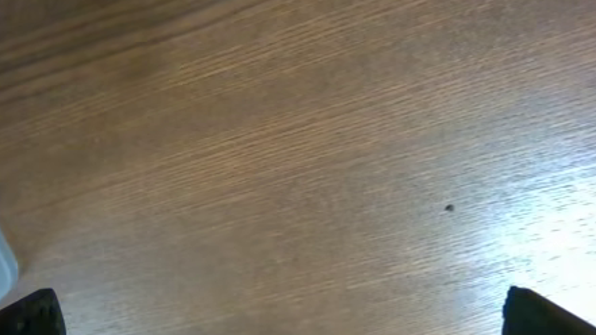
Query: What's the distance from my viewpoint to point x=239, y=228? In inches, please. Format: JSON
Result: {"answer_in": 10.9}
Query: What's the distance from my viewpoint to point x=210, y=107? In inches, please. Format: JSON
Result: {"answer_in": 10.3}
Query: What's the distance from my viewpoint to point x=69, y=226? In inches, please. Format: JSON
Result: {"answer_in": 11.0}
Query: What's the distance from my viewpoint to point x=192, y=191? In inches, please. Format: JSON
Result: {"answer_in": 10.7}
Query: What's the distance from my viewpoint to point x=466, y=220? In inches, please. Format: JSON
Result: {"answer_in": 10.6}
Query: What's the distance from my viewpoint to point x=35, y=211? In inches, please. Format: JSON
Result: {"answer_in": 10.9}
